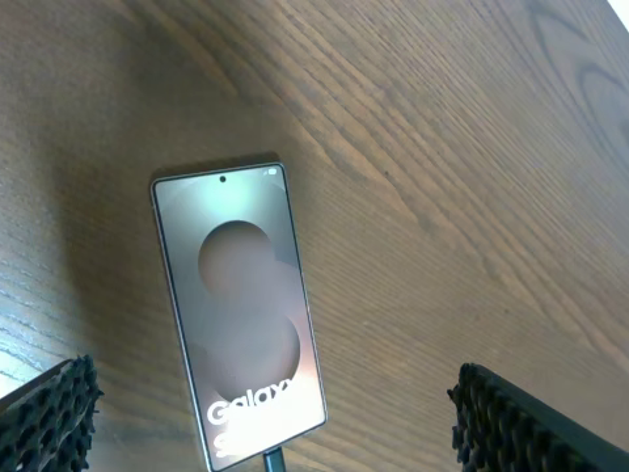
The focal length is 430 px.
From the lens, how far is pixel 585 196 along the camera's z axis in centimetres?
45.3

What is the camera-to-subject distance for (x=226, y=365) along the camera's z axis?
22.8 centimetres

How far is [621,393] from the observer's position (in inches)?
19.27

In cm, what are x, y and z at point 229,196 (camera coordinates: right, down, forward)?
(-4.6, -2.2, 22.9)

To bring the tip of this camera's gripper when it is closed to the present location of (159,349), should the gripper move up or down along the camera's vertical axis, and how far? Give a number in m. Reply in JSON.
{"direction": "down", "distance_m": 0.026}

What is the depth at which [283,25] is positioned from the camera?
0.262 m

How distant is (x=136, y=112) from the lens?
21.4 cm

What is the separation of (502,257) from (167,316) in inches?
11.23

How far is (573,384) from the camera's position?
43.5 cm

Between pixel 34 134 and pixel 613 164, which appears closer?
pixel 34 134

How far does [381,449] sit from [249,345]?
0.449ft

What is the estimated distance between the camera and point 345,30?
0.287 metres

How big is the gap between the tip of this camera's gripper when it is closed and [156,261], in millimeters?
146

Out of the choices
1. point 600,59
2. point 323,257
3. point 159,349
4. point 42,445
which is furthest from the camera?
point 600,59

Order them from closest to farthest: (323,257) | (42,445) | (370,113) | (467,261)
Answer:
(42,445), (323,257), (370,113), (467,261)

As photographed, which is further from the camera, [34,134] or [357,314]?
[357,314]

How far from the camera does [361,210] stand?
0.960ft

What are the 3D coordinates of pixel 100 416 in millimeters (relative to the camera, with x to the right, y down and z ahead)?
(-106, 89, 202)

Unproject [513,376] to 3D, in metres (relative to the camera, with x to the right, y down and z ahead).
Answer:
(0.172, 0.123, 0.382)

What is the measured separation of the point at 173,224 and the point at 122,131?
54 millimetres

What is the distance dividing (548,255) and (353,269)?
0.759 feet

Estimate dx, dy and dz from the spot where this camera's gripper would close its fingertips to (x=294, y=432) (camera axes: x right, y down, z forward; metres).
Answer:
(-0.005, 0.082, 0.155)

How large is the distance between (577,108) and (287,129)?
0.344 metres

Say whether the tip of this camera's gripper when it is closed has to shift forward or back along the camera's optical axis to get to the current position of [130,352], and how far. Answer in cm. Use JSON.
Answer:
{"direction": "forward", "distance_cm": 11.6}

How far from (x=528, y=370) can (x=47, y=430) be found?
41.0 cm

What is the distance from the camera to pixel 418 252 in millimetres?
321
